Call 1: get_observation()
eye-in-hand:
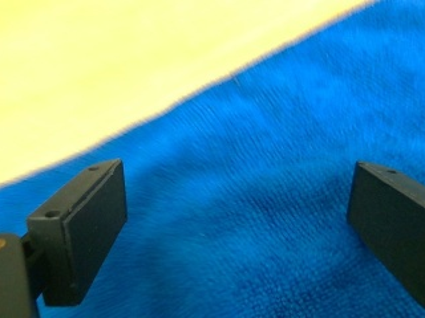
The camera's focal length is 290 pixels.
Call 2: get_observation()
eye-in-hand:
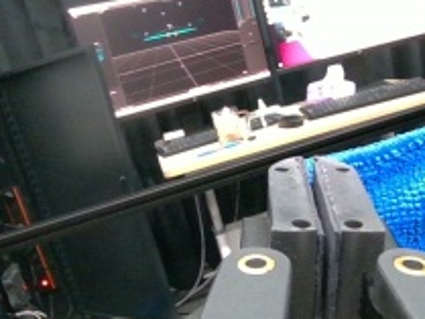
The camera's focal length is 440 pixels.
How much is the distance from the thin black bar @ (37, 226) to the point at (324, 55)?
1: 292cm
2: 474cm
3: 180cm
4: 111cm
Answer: 4
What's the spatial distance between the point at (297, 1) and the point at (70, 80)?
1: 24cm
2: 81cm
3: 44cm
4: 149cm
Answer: 2
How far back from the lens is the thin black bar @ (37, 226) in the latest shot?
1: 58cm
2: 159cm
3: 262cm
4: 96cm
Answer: 4
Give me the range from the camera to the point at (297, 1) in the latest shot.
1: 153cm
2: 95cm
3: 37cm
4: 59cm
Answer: 1
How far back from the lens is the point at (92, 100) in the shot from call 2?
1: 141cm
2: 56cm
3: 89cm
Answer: 1
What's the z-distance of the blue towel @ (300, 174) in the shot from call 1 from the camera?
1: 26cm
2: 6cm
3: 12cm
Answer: 3
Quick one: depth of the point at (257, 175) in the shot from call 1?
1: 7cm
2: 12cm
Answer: 2
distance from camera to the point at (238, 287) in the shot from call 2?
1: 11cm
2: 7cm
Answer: 2
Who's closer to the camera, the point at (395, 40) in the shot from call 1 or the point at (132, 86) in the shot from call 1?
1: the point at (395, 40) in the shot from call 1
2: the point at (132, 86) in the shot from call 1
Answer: 1
